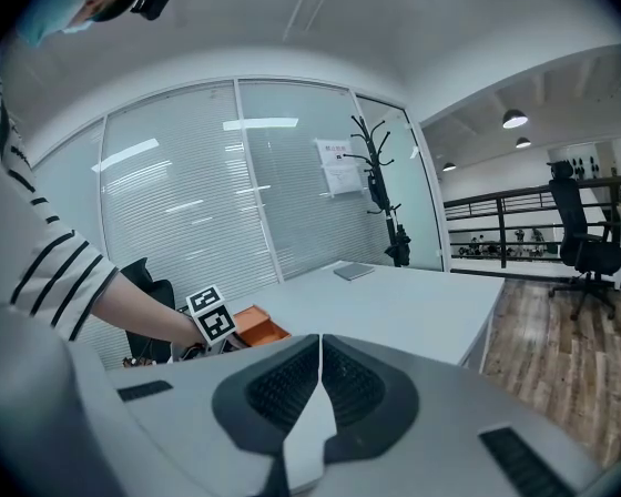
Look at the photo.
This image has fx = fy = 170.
Q1. Distance of the point at <366, 122> from the lens, in cm? No need to be exact. Tell me briefly.
A1. About 149cm.

Q2. What is the distance between the grey notebook @ <354, 272> and the bench @ <406, 307>, measured point to point, in cm? No need to be exact. Tell me briefly.
A2. Roughly 43cm in a straight line.

Q3. how far away is the point at <471, 302> from the orange box @ <256, 322>
Answer in cm. No need to be exact. Tell me briefly.
A3. Close to 59cm.

Q4. Do you think the point at <289, 156> or the orange box @ <256, 322> is closer to the camera? Answer in a sentence.
A4. The orange box @ <256, 322> sits closer.

Q5. What's the as-the-crow-flies distance from the point at <366, 122> to the point at <400, 121>, in cm? No need to be exact. Tell me briefly.
A5. About 68cm.

Q6. between the point at <400, 121> and the bench @ <406, 307> which is further from camera
Answer in a sentence.
A6. That would be the point at <400, 121>.

Q7. Assess if the point at <309, 129> is at a larger distance from the camera than the grey notebook @ <354, 272>. Reply YES or NO.
A7. YES.

